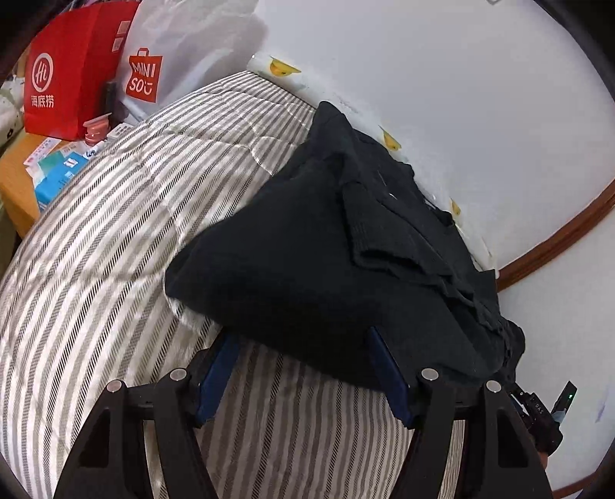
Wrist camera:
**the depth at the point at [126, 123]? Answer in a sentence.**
The camera is separated from the point at [126, 123] by 28 centimeters.

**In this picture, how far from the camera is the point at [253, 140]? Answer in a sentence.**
The point at [253, 140] has a depth from the camera of 21 centimeters.

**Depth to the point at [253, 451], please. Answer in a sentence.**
The point at [253, 451] is at a depth of 9 centimeters.

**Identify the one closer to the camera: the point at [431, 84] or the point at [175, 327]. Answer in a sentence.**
Between the point at [431, 84] and the point at [175, 327], the one more in the foreground is the point at [175, 327].

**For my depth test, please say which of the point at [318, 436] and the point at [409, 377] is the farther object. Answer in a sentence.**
Between the point at [318, 436] and the point at [409, 377], the object deeper in the scene is the point at [318, 436].

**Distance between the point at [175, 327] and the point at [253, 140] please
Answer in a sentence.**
The distance of the point at [175, 327] from the point at [253, 140] is about 19 centimeters.

